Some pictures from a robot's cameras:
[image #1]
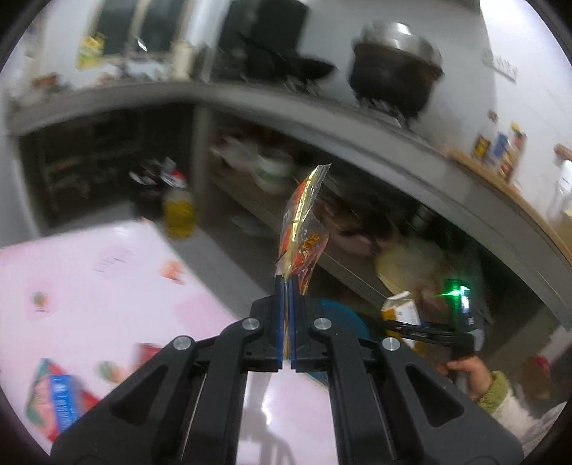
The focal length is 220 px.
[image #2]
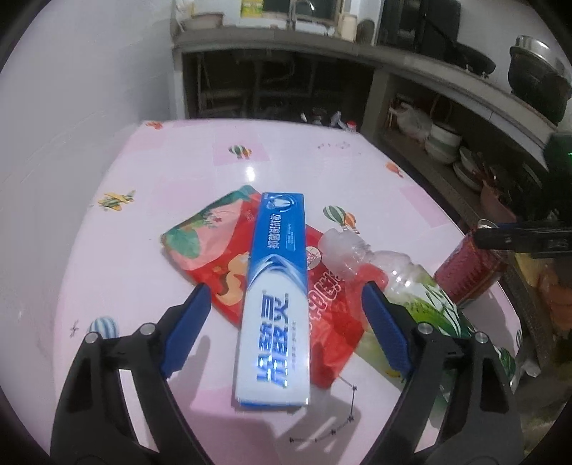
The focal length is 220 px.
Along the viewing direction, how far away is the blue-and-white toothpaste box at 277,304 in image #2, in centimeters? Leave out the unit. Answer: 14.9
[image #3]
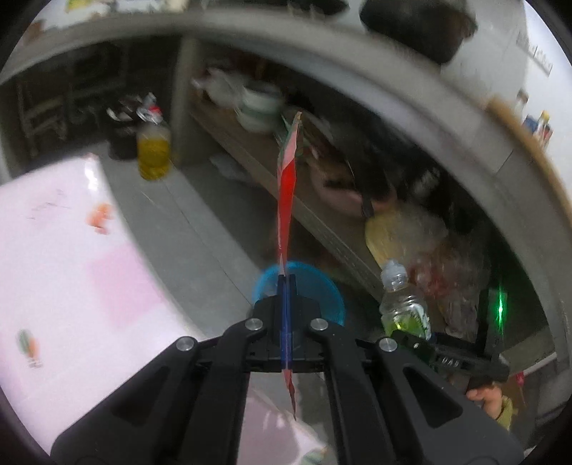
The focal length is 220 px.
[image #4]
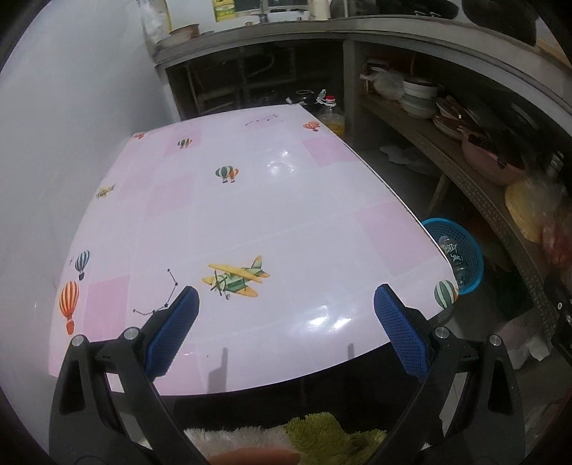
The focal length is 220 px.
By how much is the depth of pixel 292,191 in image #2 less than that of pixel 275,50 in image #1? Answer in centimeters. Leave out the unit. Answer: 28.2
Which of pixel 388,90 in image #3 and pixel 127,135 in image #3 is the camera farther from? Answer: pixel 127,135 in image #3
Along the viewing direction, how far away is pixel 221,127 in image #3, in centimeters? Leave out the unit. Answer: 69.2
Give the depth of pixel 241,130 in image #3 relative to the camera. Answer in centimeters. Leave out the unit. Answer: 70.9
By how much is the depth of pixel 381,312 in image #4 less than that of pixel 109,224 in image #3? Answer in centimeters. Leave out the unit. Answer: 12.9
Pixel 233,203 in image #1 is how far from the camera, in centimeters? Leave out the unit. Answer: 125.1
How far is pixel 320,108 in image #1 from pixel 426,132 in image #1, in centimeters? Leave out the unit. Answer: 42.7
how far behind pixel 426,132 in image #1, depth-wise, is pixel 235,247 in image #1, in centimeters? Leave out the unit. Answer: 54.4
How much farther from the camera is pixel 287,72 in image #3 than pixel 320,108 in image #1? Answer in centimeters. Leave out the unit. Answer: 48.4
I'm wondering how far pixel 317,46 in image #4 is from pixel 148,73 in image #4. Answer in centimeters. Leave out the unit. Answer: 108.1
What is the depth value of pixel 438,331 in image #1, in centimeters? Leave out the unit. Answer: 23.7
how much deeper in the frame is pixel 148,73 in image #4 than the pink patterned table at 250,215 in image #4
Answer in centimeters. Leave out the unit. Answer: 45.0
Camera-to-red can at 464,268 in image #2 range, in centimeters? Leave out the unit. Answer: 16.1
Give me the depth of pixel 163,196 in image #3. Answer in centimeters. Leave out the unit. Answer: 87.0
